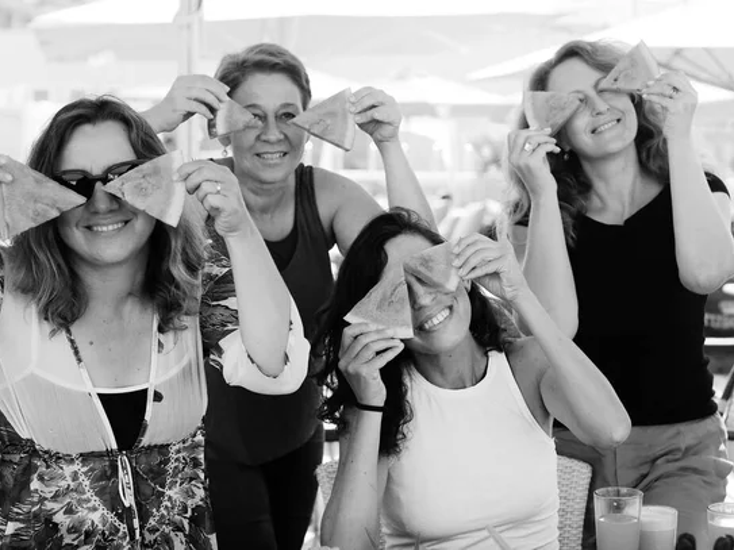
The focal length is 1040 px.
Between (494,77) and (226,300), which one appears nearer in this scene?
(226,300)

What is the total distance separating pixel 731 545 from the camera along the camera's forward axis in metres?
2.00

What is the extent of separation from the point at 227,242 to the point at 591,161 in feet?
4.72

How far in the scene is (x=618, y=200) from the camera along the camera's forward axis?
3208mm

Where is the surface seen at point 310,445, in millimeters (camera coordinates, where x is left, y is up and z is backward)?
(182, -547, -3338)

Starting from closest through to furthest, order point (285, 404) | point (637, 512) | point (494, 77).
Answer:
point (637, 512) < point (285, 404) < point (494, 77)

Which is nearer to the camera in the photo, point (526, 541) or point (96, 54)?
point (526, 541)

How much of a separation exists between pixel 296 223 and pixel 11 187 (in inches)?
47.0

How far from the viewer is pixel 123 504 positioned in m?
2.21

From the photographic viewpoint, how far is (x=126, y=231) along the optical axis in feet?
7.42

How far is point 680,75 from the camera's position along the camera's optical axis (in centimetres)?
295

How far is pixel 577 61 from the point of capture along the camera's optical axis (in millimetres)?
3226

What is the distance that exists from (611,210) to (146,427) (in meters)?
1.65

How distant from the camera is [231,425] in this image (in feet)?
10.3

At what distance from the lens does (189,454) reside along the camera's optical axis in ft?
7.66

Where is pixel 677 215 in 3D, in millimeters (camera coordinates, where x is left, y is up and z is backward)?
(-899, 172, -3014)

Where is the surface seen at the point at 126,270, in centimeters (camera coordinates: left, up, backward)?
(55, 1, -238)

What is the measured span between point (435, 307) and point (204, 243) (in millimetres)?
582

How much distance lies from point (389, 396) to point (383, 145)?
0.81 m

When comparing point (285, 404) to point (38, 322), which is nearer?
point (38, 322)

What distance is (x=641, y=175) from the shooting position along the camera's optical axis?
3240 mm

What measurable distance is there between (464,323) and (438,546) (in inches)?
21.3

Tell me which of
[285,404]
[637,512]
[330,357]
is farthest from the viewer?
[285,404]
